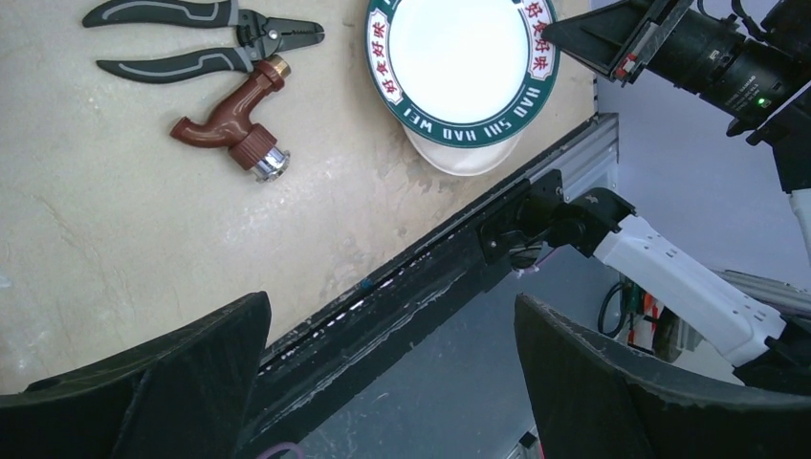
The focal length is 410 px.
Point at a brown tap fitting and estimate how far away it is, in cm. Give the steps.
Location: (229, 131)
Edges: (227, 98), (283, 172)
Span in the image = sqrt((283 - 227)**2 + (172 - 98)**2) = 93 px
True span ~ 7.2 cm
Distance from the camera = focal length * true span / span in the image = 410 * 7.2 / 93 = 31.7 cm
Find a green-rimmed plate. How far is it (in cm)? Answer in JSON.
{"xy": [463, 61], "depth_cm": 42.8}
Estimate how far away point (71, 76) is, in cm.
27.9
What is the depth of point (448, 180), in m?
0.53
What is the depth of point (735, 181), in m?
0.66
